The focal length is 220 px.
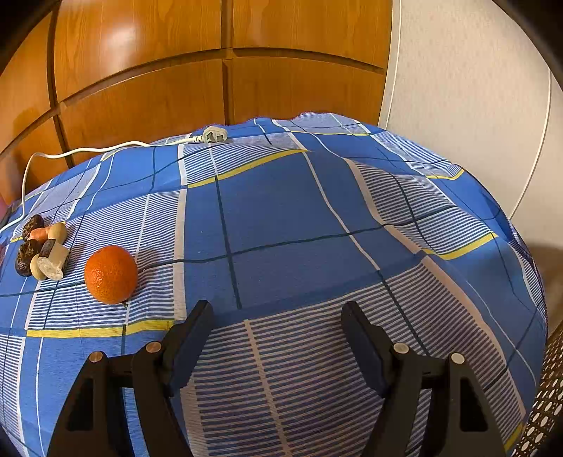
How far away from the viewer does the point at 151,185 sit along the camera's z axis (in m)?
0.220

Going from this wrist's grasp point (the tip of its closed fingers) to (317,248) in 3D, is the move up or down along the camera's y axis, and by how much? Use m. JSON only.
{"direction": "up", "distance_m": 0.034}

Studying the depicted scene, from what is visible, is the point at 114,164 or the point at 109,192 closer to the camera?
the point at 109,192

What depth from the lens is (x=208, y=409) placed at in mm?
77

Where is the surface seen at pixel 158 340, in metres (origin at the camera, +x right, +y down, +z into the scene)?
(-0.067, 0.053, 0.100)

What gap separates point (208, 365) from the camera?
0.310 feet

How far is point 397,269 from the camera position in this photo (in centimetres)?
14.1

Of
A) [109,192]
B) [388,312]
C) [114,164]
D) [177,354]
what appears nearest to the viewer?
[177,354]

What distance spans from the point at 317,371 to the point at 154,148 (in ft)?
1.032

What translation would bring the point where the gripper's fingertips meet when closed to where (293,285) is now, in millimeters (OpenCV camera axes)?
(9, -11, 4)

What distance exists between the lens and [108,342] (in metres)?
0.093

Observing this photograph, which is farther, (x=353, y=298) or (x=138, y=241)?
(x=138, y=241)

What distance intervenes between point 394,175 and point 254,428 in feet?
0.779

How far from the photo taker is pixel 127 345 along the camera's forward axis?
0.312ft

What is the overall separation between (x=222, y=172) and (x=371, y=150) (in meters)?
0.248

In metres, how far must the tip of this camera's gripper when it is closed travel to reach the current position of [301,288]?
0.017

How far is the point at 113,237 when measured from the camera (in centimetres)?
16.0

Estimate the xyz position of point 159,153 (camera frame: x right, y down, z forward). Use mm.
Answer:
(-157, -122, 238)

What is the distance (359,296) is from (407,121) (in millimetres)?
502

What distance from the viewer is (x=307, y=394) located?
0.282ft

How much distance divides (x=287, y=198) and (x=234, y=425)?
0.179m

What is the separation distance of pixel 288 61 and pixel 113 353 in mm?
508

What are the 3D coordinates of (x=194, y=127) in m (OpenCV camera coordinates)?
(-0.169, -0.239, 0.368)

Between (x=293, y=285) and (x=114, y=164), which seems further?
(x=114, y=164)

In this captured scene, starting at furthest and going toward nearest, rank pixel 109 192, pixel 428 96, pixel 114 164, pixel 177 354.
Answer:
pixel 428 96 > pixel 114 164 > pixel 109 192 > pixel 177 354

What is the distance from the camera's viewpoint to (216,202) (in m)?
0.193

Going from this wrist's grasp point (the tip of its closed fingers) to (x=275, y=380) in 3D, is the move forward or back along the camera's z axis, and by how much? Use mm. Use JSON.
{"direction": "back", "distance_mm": 38}
